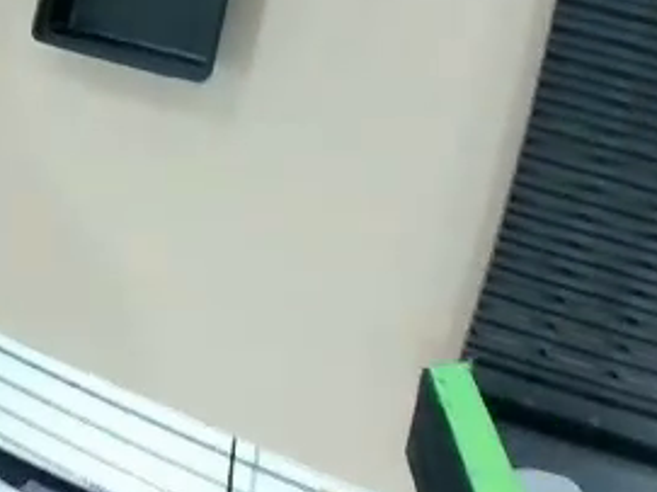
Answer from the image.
Question: The spot at (88, 122) is how far from the camera? [mm] A rough figure will do.
Answer: ~572 millimetres

Question: The spot at (192, 197) is how far from the camera? [mm] A rough figure will do.
Answer: ~557 millimetres

Question: The spot at (309, 265) is how far from the camera? [mm] A rough figure will do.
Answer: ~541 millimetres

